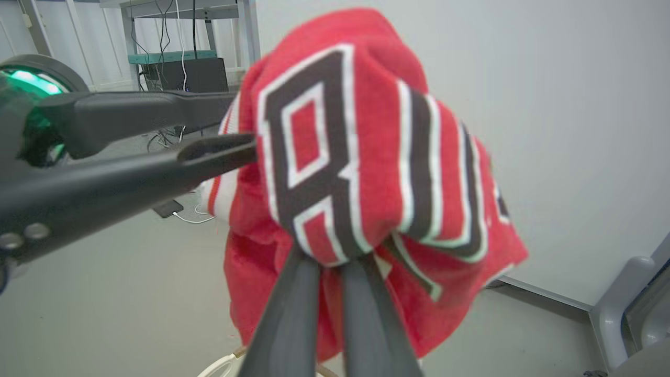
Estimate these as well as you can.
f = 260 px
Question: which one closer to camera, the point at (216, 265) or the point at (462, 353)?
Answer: I'd say the point at (462, 353).

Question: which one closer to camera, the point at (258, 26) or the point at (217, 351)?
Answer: I'd say the point at (217, 351).

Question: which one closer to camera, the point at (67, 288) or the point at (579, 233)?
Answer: I'd say the point at (579, 233).

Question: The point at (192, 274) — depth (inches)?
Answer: 28.7 in.

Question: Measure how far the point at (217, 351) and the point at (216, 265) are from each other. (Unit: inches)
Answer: Looks like 10.3 in.

